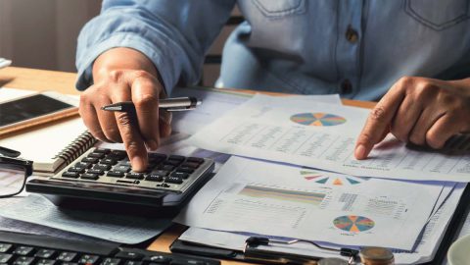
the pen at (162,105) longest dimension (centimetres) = 13
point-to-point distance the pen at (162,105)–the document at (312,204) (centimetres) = 27
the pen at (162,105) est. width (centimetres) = 1
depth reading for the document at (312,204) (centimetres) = 134
